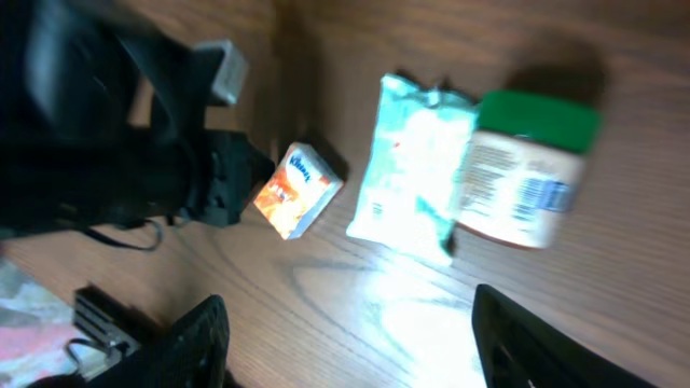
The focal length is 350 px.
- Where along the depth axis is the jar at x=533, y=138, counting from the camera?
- 19 cm.
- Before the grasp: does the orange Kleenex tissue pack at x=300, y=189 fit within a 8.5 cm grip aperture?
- Yes.
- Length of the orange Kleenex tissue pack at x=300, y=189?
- 7 cm.
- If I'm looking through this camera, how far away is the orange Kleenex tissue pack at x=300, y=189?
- 30 cm.
